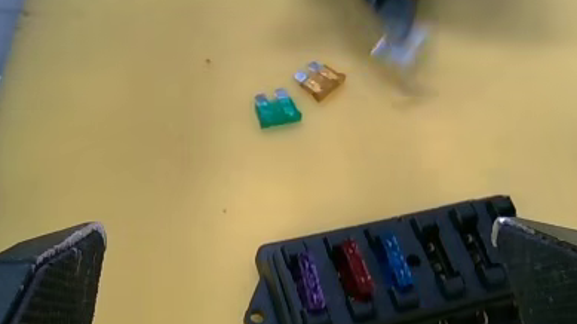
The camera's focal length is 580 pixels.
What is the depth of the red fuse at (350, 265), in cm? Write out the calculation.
Physical span ≈ 2.0 cm
Edge pixels: (341, 243), (365, 299)
Span in pixels = √((365 - 341)² + (299 - 243)²) = 61 px
Distance from the camera = focal length × physical span / span in pixels = 580 × 2.0 / 61 = 19.0 cm
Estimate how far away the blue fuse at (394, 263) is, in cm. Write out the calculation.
Physical span ≈ 2.0 cm
Edge pixels: (382, 234), (406, 290)
Span in pixels = √((406 - 382)² + (290 - 234)²) = 61 px
Distance from the camera = focal length × physical span / span in pixels = 580 × 2.0 / 61 = 19.0 cm
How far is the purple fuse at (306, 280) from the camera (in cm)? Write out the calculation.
Physical span ≈ 2.0 cm
Edge pixels: (299, 254), (316, 313)
Span in pixels = √((316 - 299)² + (313 - 254)²) = 61 px
Distance from the camera = focal length × physical span / span in pixels = 580 × 2.0 / 61 = 19.0 cm
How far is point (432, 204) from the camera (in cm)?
23.6
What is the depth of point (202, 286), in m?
0.212
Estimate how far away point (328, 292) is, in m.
0.186
